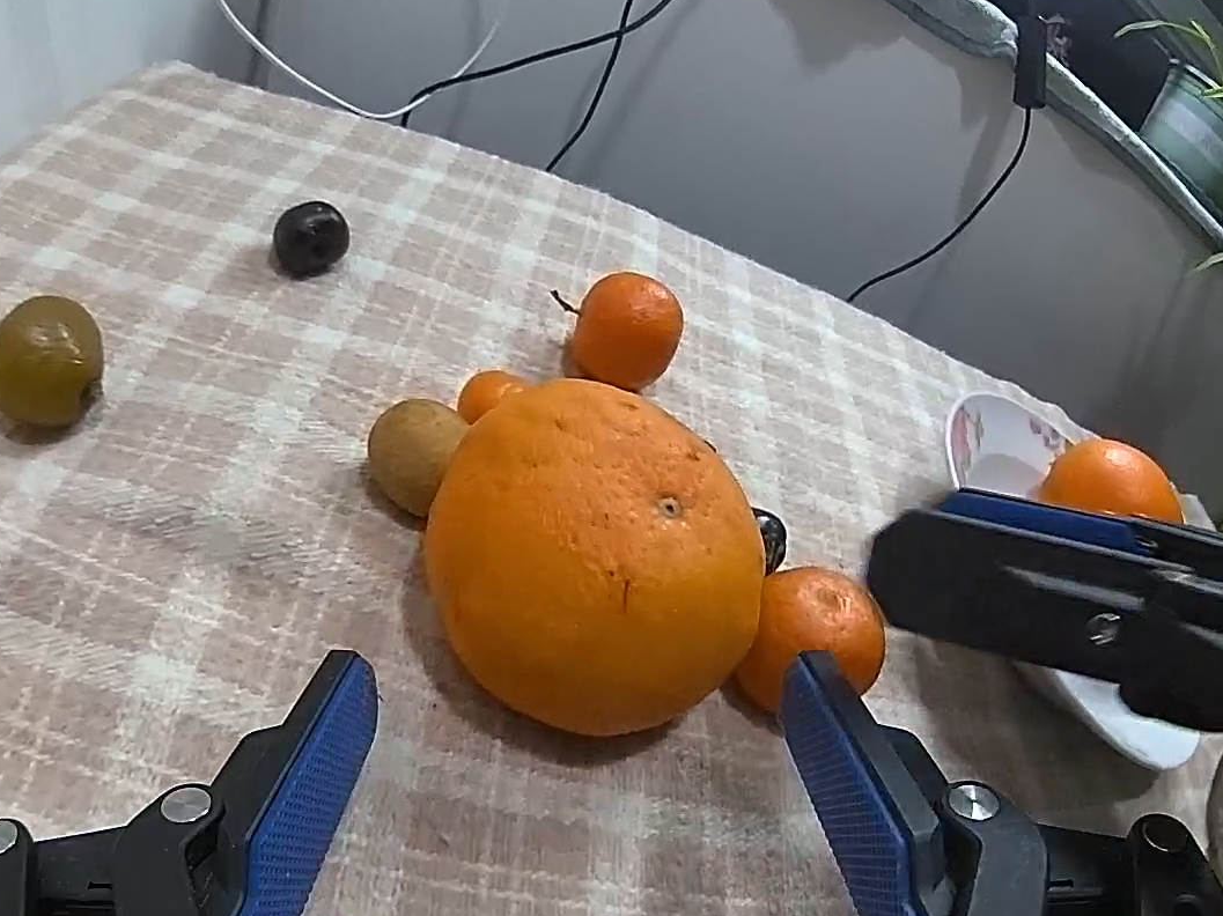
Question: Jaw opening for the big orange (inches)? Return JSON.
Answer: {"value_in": 2.7}

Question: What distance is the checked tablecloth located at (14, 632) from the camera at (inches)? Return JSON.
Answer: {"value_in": 4.2}

